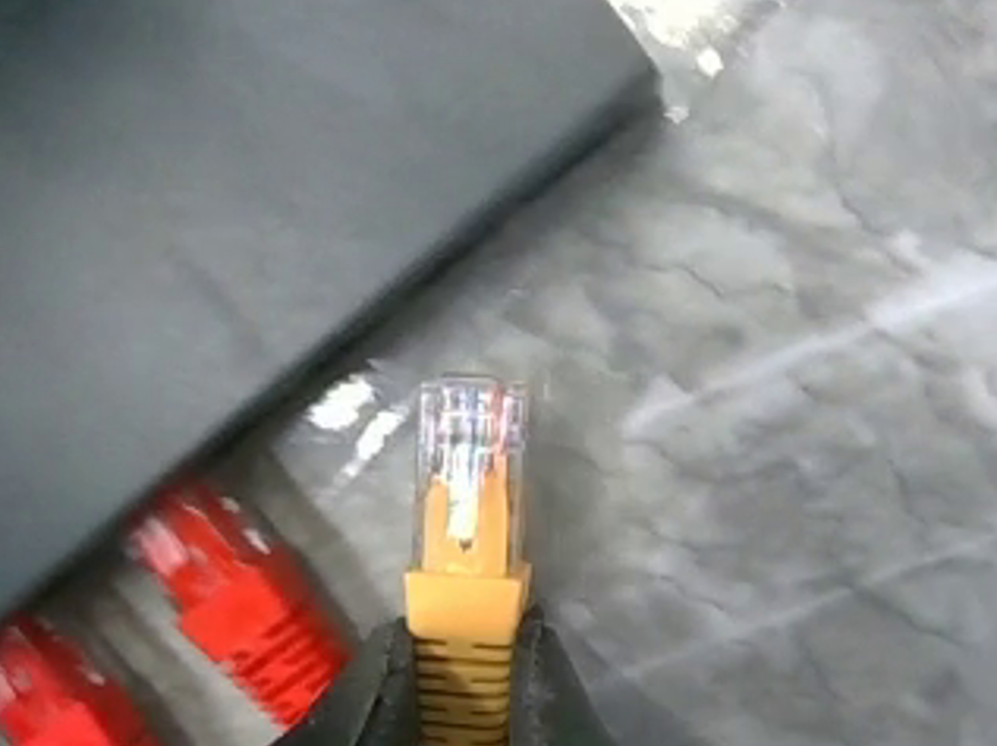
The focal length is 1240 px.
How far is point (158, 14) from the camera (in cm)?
12.2
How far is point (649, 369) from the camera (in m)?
0.148
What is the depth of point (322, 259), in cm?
12.5
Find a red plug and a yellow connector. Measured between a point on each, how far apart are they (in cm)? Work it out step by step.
Red plug: pixel (237, 587), depth ≈ 14.2 cm
Yellow connector: pixel (467, 580), depth ≈ 13.6 cm
Difference in the image plane ≈ 2.6 cm
Depth difference = 14.2 − 13.6 = 0.6 cm
Total distance = √(difference in the image plane² + depth difference²) = √(2.6² + 0.6²) = 2.7 cm
